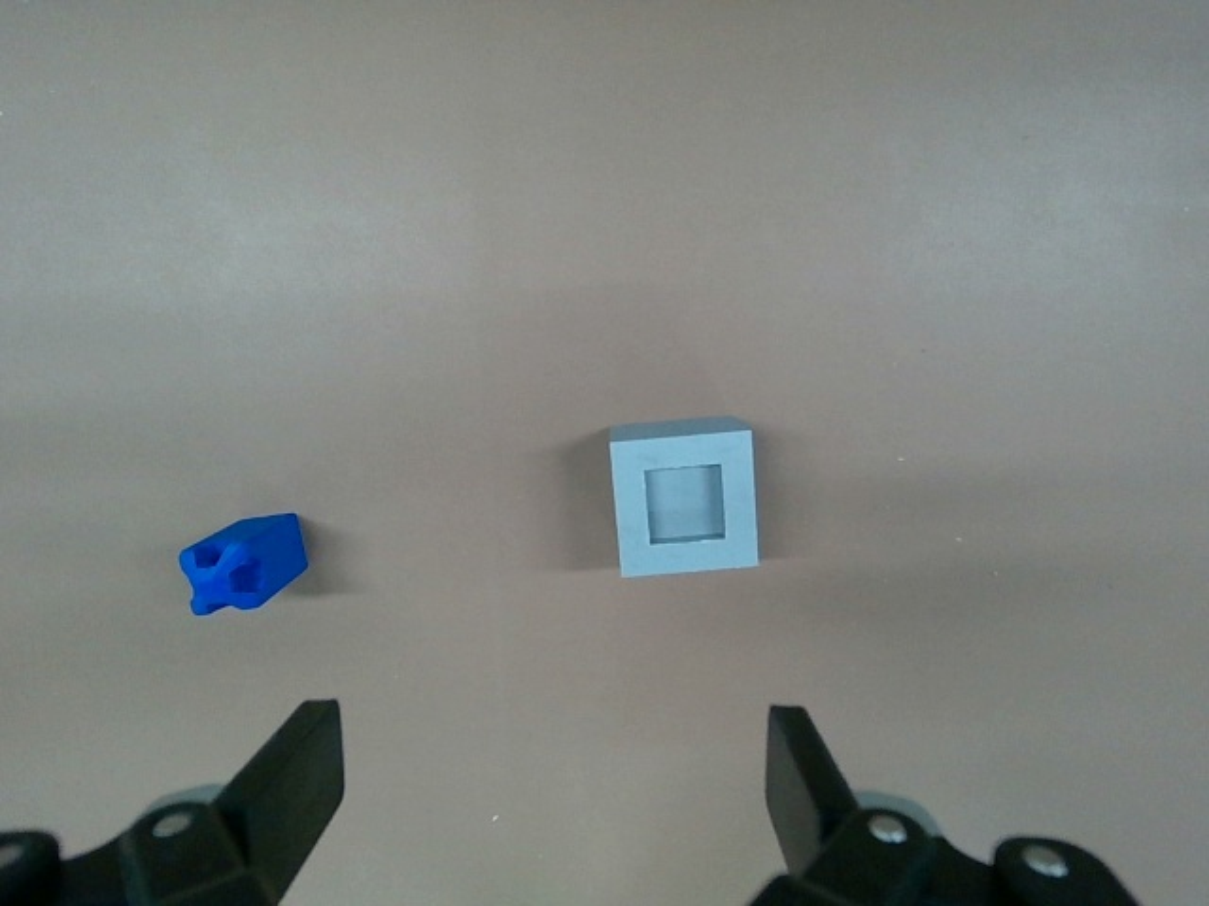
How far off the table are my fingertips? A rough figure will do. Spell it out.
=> thirty-nine centimetres
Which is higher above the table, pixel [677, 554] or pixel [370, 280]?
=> pixel [677, 554]
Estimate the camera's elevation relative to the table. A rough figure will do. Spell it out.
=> fifty-four centimetres
